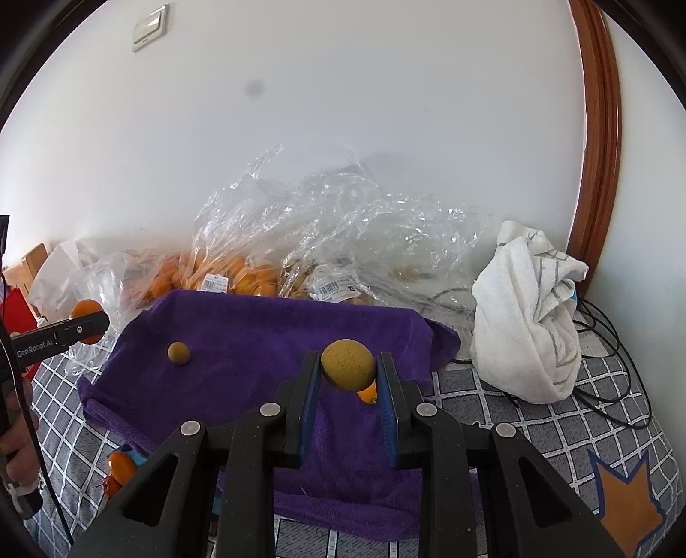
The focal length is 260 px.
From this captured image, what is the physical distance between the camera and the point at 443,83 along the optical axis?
0.271 meters

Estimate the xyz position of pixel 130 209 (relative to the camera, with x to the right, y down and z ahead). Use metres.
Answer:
(-0.448, -0.171, 0.387)

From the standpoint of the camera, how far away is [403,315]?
0.274 metres

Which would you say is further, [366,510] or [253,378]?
[253,378]

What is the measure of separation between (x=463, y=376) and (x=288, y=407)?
21.2 cm

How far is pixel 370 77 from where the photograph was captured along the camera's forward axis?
0.908ft

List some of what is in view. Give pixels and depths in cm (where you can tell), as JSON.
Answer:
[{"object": "small brown fruit", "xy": [179, 353], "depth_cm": 24.4}, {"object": "yellow-brown round fruit", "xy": [349, 363], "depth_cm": 11.0}, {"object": "crumpled white cloth", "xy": [529, 329], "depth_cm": 19.6}, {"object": "red bag", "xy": [19, 317]}, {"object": "small orange fruit", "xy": [368, 395]}, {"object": "purple towel", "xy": [257, 334], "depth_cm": 29.7}]

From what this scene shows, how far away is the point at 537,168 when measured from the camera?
0.322 m

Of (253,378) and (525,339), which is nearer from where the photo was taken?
(525,339)

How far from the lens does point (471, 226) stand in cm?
32.2

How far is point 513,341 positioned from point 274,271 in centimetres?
31.2

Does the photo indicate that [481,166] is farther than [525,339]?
Yes

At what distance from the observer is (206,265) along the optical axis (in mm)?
367

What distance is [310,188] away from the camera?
350mm

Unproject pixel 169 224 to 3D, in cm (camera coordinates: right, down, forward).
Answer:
(-33.5, -12.8, 40.5)

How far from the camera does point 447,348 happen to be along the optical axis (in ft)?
0.863

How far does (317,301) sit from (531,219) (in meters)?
0.393

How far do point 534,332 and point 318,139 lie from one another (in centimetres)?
35.6
